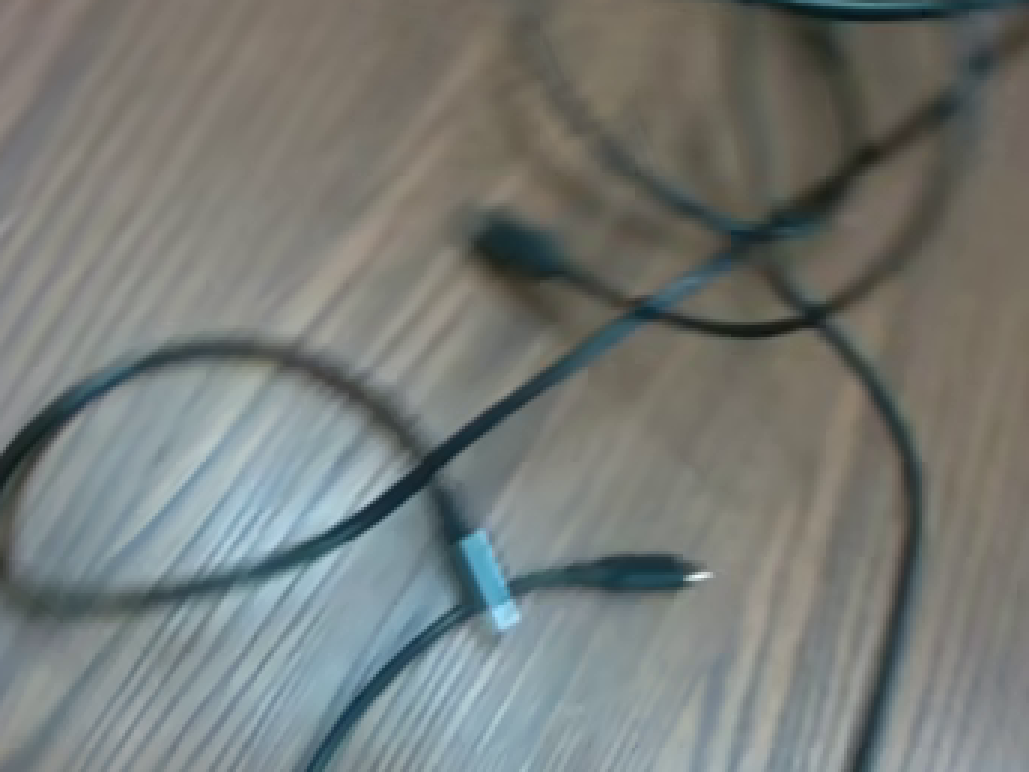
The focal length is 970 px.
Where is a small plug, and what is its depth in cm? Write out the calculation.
Position in the image: (517, 248)
Edges: (472, 227), (567, 271)
Size in the image = sqrt((567 - 472)**2 + (271 - 227)**2) = 105 px
Actual size ~ 3.3 cm
Depth = focal length * actual size / size in the image = 970 * 3.3 / 105 = 30.5 cm
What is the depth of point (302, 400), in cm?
28.3
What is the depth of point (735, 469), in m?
0.30
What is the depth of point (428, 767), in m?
0.27
